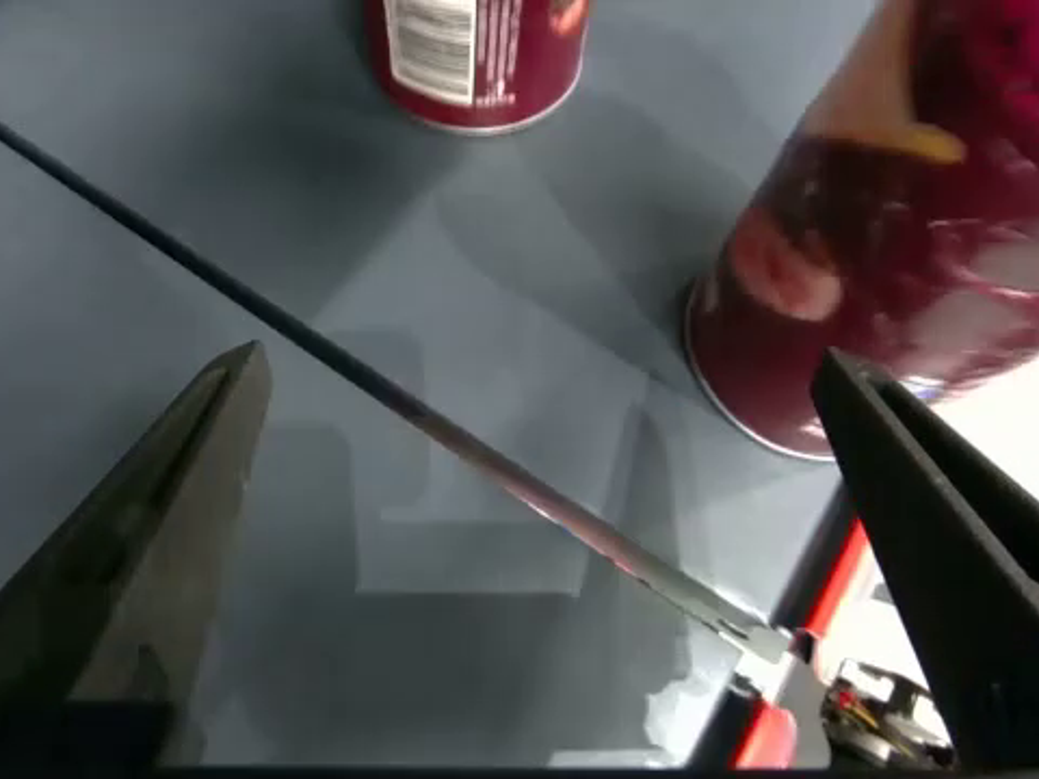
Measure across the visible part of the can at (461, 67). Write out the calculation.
True size ≈ 6.0 cm
Edges: (375, 67), (581, 67)
Apparent size = 581 - 375 = 206 px
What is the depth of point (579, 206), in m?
0.208
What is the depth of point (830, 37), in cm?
23.2
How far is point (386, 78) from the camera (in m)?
0.212
